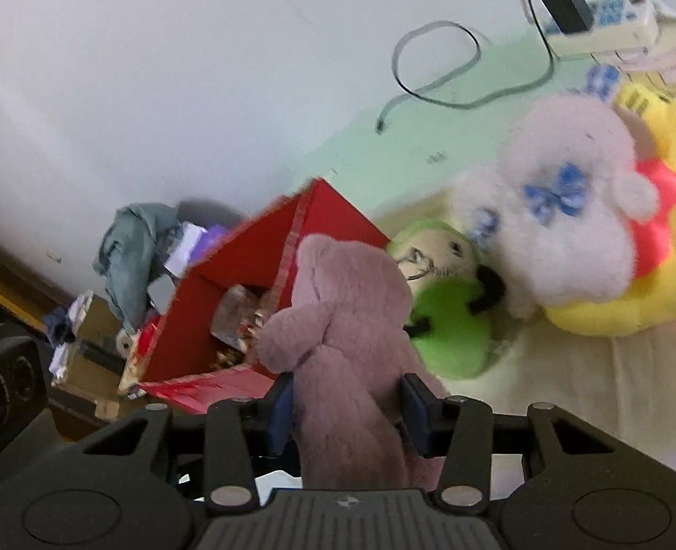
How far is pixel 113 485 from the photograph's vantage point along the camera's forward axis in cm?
5.2

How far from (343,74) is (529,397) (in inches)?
24.04

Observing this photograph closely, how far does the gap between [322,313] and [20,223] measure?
74.17 inches

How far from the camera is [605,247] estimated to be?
136 millimetres

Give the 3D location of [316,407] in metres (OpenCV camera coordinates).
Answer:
(-0.007, 0.041, 0.119)

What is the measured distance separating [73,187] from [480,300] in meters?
1.30

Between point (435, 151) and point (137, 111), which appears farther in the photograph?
point (137, 111)

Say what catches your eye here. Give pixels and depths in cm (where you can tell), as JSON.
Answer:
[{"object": "mauve plush bear", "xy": [345, 329], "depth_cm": 14.1}, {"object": "green plush", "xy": [450, 324], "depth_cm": 24.4}, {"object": "red box", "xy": [256, 301]}]

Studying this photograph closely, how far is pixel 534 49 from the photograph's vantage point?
0.44 metres

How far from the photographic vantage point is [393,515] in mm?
51

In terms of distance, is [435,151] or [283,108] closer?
[435,151]

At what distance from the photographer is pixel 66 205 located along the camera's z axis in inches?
45.61

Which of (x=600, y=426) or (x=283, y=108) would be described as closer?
(x=600, y=426)

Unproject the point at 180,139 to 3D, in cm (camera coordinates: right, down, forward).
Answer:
(-36.9, -31.9, 84.4)

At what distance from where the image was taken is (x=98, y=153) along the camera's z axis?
3.040ft

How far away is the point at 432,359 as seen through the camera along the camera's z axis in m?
0.25

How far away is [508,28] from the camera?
492 millimetres

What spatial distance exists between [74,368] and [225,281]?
1.01 meters
